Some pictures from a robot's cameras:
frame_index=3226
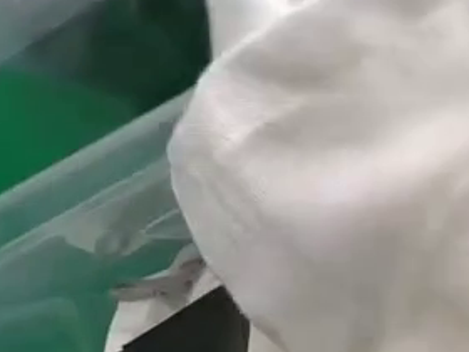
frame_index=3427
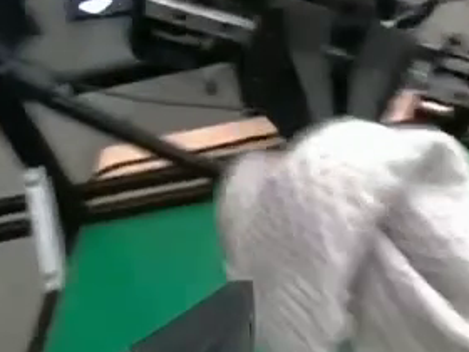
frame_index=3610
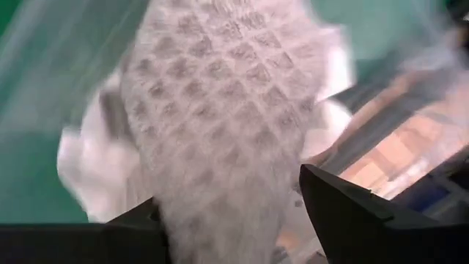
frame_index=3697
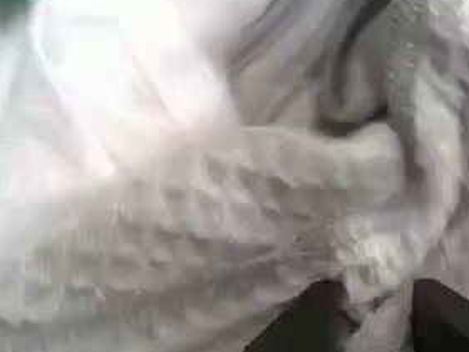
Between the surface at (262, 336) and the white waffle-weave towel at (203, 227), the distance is 39 millimetres.
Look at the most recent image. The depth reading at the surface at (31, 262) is 127 millimetres.
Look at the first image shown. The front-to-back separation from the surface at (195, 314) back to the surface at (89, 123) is 178 millimetres.
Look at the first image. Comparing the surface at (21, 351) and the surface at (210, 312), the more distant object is the surface at (21, 351).
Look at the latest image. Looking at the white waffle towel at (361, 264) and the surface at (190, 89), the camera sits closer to the white waffle towel at (361, 264).
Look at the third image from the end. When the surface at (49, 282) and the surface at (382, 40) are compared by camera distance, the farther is the surface at (49, 282).
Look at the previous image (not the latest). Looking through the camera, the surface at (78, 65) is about 213 millimetres away.
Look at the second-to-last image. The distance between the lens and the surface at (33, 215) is 279 millimetres.
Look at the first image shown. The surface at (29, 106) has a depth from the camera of 271 millimetres.
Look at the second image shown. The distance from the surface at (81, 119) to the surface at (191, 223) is 191 millimetres.
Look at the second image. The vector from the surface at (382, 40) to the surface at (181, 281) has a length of 489 millimetres.
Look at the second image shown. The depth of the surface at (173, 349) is 76 millimetres.
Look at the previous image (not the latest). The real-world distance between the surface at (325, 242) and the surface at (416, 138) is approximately 265 millimetres.
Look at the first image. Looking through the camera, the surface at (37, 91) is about 271 millimetres away.
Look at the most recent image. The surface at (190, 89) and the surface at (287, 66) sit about 24 millimetres from each other.
